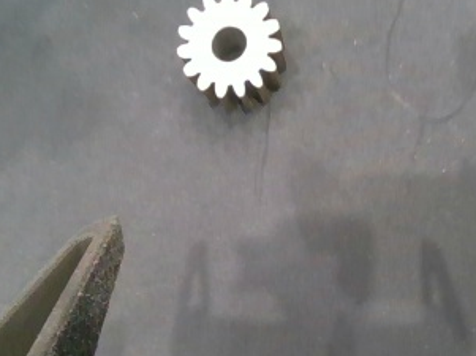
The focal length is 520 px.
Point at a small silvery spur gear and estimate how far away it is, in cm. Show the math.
Position in the image: (233, 48)
Endpoints: (181, 57), (281, 43)
Span in the image = √((281 − 181)² + (57 − 43)²) = 101 px
Real span ≈ 4.0 cm
Distance = focal length × real span / span in the image = 520 × 4.0 / 101 = 20.6 cm
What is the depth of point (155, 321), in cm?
23.6
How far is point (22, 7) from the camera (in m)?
0.236
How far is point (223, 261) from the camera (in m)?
0.231
